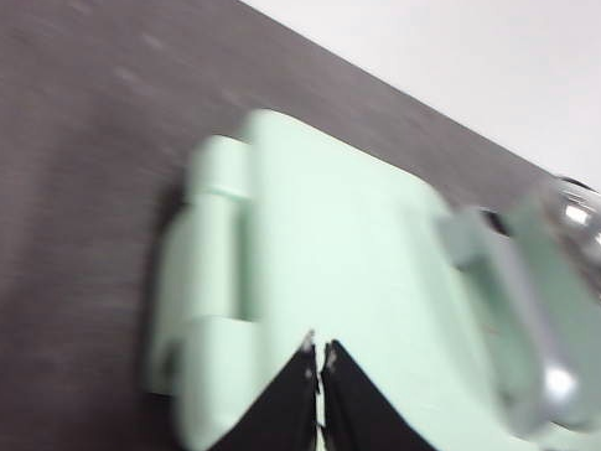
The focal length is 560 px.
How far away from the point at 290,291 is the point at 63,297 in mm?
122

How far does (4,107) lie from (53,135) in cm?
3.2

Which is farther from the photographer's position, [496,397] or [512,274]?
[512,274]

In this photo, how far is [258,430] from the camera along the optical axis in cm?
8.5

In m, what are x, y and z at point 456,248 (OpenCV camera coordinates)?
(0.096, 0.014, 0.344)

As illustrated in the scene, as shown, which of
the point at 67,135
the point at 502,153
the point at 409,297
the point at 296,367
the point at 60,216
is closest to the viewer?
the point at 296,367

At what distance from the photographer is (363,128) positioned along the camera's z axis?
0.65m

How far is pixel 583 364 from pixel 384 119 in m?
0.43

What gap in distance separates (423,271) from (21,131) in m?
0.26

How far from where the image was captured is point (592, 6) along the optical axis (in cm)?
77.7

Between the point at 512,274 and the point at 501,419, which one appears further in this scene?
the point at 512,274

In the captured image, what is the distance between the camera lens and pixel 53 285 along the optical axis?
0.29 m

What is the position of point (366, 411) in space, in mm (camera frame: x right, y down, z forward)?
(10, 30, 89)

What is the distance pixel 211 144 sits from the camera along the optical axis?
1.039ft

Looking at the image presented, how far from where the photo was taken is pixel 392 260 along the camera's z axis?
0.32 m

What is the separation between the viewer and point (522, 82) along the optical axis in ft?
2.78

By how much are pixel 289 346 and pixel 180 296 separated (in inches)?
2.38

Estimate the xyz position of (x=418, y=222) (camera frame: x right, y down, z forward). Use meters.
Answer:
(0.077, -0.002, 0.364)

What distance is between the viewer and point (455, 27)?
76.6cm

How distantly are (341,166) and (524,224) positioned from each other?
0.13m

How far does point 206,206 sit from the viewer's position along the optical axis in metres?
0.29

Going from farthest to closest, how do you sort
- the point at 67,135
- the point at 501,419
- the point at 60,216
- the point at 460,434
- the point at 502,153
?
1. the point at 502,153
2. the point at 67,135
3. the point at 60,216
4. the point at 501,419
5. the point at 460,434

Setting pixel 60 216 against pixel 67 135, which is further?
pixel 67 135
